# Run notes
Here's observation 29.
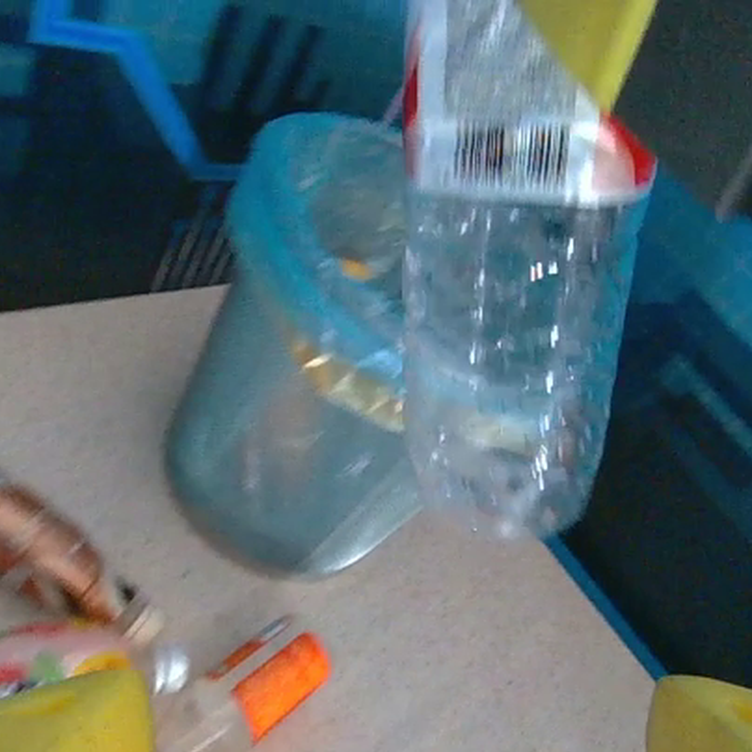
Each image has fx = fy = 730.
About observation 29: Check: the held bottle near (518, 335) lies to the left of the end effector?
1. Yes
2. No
2.
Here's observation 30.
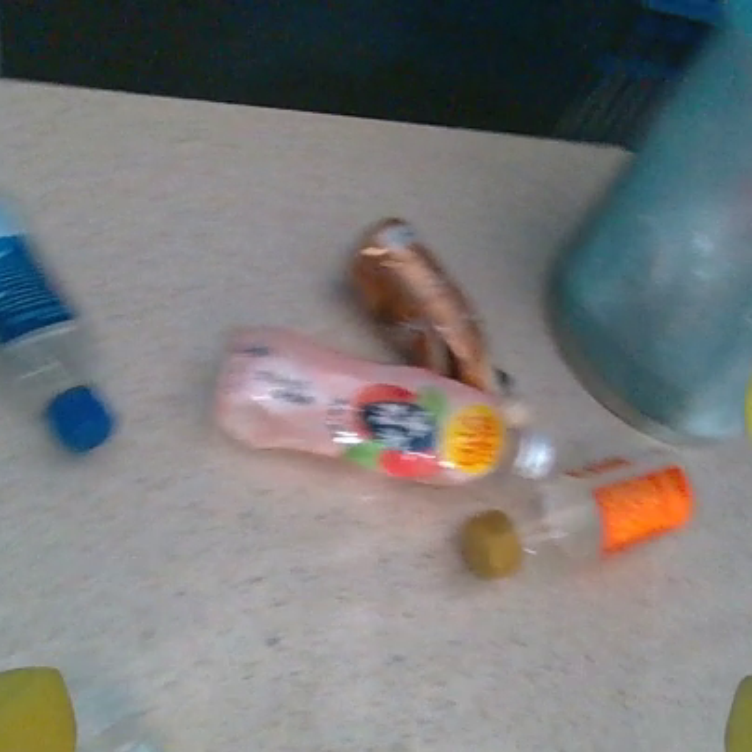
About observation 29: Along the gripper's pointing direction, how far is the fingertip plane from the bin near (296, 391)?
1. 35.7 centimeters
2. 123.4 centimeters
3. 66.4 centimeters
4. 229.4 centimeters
1.
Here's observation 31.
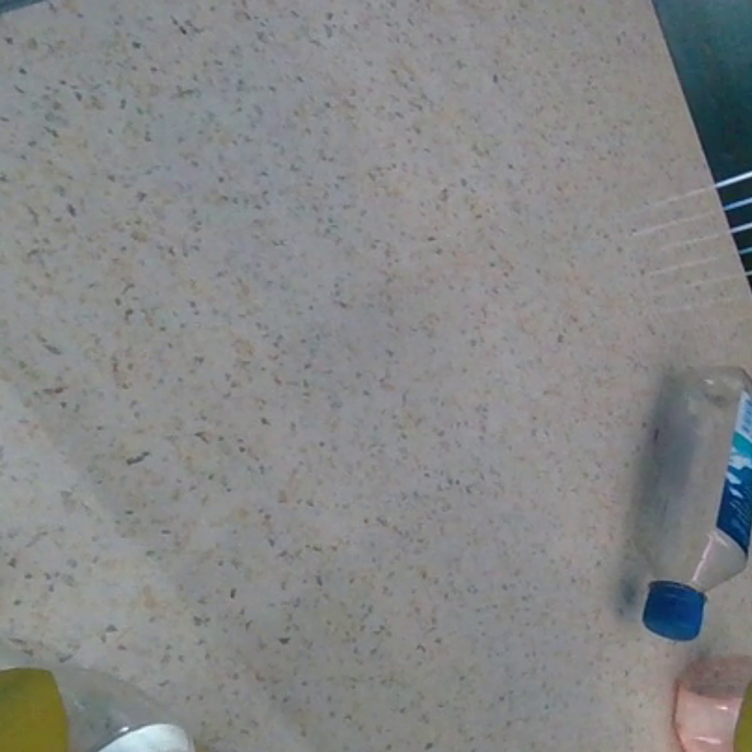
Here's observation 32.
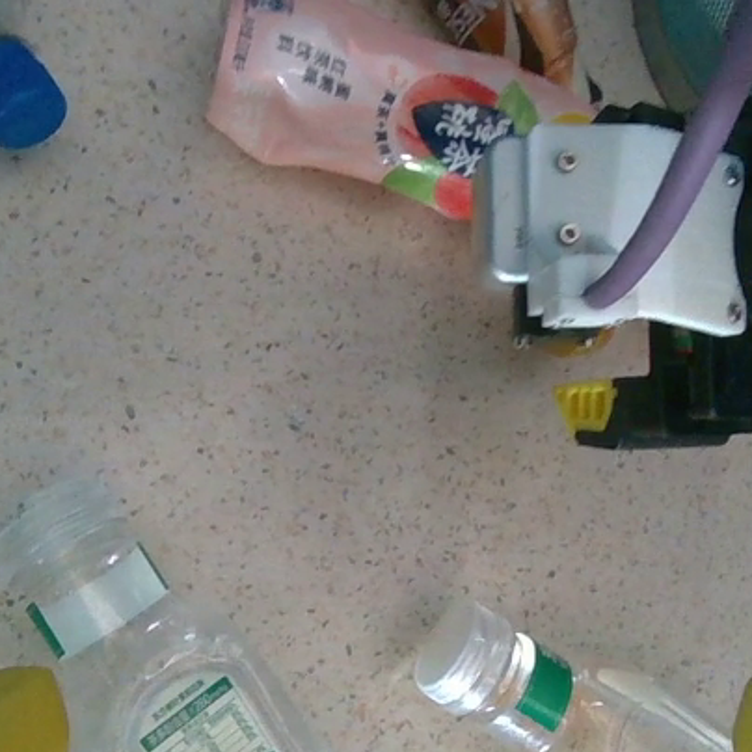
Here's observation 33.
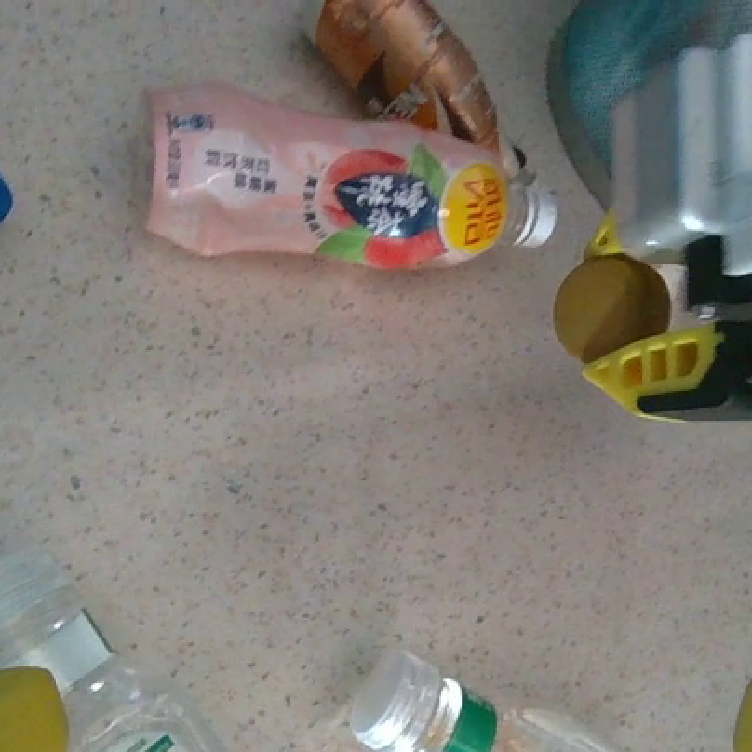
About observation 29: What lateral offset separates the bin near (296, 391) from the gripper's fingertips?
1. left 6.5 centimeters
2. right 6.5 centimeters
1.
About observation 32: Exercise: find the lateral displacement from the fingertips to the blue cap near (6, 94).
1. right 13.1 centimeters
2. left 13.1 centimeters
2.
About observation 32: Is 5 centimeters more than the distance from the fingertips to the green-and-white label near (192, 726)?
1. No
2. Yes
1.
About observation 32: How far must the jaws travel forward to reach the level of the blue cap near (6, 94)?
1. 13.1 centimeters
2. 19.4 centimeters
2.
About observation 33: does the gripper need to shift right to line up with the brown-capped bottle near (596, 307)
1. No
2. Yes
2.
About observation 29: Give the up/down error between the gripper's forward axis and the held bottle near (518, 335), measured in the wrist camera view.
Up 1.1 centimeters
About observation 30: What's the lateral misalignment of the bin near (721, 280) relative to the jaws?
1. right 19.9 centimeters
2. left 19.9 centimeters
1.
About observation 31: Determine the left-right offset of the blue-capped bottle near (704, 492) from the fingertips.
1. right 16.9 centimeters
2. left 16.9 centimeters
1.
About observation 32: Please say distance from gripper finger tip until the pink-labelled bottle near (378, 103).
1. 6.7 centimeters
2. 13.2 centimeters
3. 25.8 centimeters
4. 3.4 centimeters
3.
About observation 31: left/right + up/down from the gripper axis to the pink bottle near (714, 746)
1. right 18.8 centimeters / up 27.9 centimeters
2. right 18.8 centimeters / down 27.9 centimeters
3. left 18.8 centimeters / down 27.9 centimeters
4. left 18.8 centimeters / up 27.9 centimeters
2.
